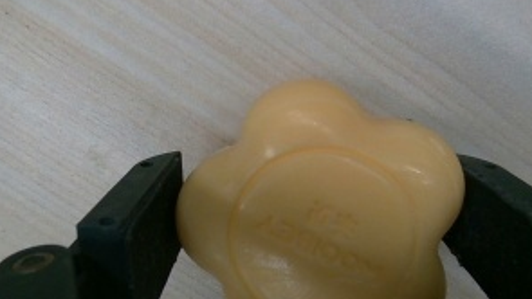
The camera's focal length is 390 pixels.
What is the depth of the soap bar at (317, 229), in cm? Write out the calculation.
Real size ≈ 5.3 cm
Opposite edges: (192, 174), (444, 285)
Size in pixels = √((444 − 192)² + (285 − 174)²) = 275 px
Depth = focal length × real size ÷ size in pixels = 390 × 5.3 ÷ 275 = 7.5 cm
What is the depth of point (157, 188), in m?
0.079
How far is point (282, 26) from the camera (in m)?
0.113
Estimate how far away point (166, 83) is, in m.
0.116
